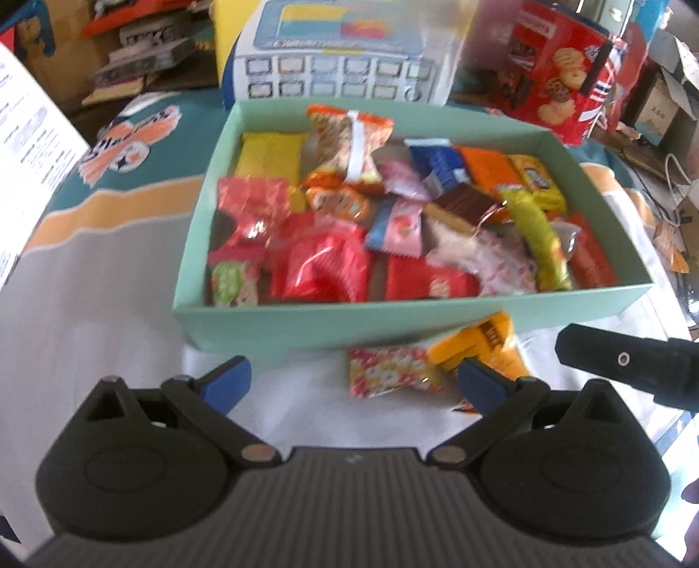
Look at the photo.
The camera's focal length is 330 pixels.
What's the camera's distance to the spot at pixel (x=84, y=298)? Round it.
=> Estimated at 0.20m.
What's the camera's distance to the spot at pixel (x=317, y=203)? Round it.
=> Estimated at 0.25m.
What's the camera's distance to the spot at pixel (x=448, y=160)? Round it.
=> Estimated at 0.31m.
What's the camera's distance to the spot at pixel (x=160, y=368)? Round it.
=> Estimated at 0.19m.
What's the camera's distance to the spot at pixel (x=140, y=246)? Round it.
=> Estimated at 0.24m.
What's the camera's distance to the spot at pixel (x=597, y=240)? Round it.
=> Estimated at 0.28m.
